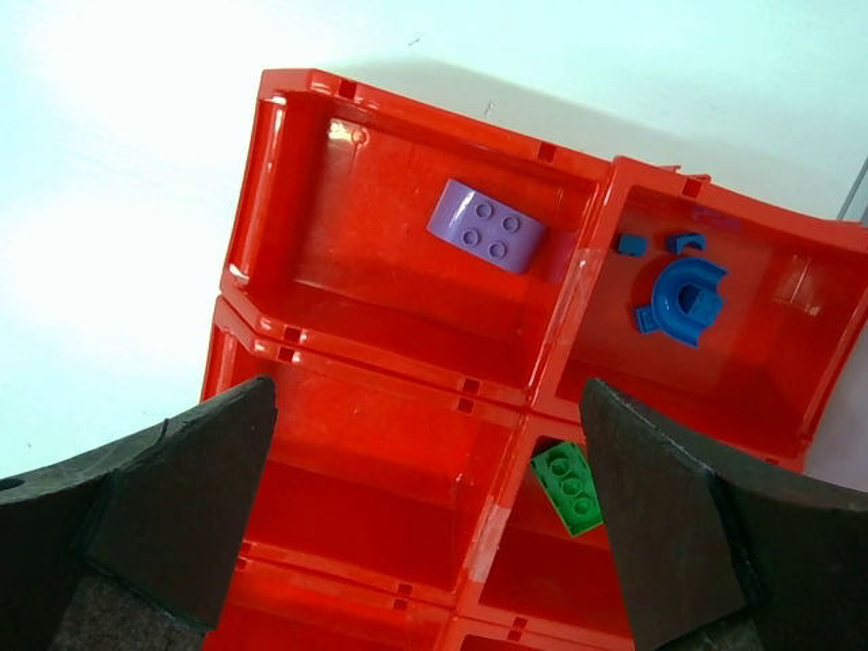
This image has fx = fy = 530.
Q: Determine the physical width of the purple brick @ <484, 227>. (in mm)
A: roughly 32 mm
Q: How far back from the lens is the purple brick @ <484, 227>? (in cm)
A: roughly 29.2 cm
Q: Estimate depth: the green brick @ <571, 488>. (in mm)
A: roughly 333 mm
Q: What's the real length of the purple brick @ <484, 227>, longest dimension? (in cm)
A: roughly 6.0 cm
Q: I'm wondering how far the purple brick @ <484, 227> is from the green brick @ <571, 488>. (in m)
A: roughly 0.172 m
